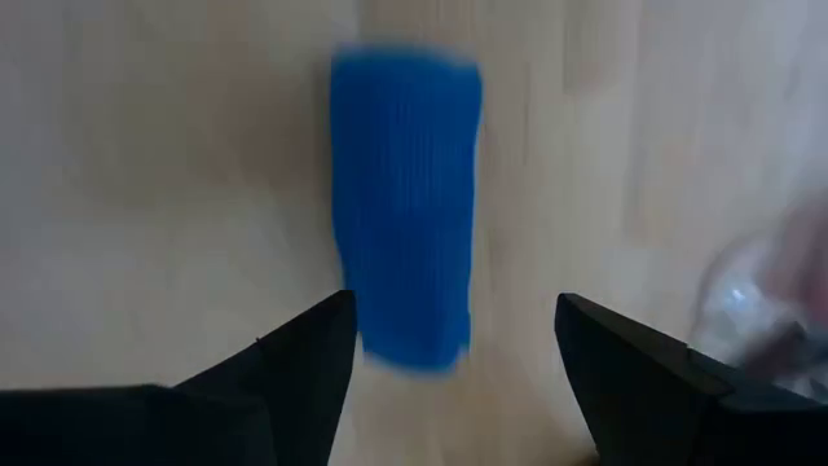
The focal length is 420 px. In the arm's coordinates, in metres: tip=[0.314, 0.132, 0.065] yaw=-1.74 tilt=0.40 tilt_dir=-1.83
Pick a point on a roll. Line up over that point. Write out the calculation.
Roll: pixel (404, 206)
Going straight down, the gripper lands at: (405, 250)
Offset right in the image ≈ 0.000 m
Offset up in the image ≈ 0.015 m
Image right, in the arm's axes = (cos(yaw), sin(yaw)) = (cos(-1.74), sin(-1.74)) = (-0.168, -0.986)
Image up, in the arm's axes = (-sin(yaw), cos(yaw)) = (0.986, -0.168)
Move = offset right · image right + offset up · image up = 0.000 · (-0.168, -0.986) + 0.015 · (0.986, -0.168) = (0.015, -0.003) m
Target = tip + move = (0.314, 0.132) + (0.015, -0.003) = (0.329, 0.129) m
Distance to move = √(0.015² + (-0.003)²) = 0.015 m
Lined up before the move (within 0.02 m)? 0.015 < 0.02, so yes
